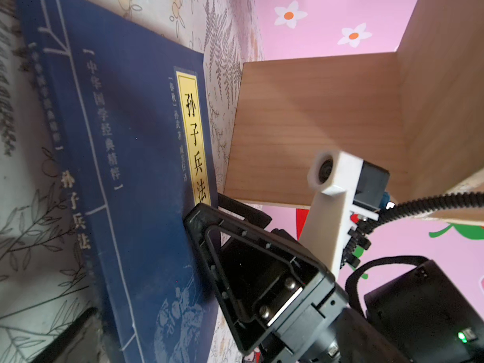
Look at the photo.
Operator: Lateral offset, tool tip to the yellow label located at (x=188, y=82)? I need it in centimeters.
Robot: 1.9 centimeters left.
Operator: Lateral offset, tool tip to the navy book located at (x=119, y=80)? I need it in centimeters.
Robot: 4.0 centimeters left.
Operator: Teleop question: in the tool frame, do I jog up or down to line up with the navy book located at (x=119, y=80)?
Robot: Up.
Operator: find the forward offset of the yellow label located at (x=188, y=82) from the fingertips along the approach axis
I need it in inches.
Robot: About 4.6 inches.
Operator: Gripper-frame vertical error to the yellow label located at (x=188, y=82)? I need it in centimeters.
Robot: 5.8 centimeters up.
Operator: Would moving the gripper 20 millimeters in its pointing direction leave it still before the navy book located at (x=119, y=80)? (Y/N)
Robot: Y.
